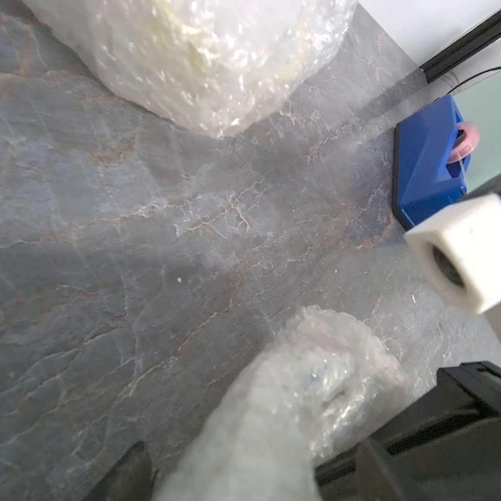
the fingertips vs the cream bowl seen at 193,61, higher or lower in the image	Lower
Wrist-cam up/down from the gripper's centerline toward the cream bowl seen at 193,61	Up
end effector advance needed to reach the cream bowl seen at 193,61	5 cm
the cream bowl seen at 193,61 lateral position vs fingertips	Left 2 cm
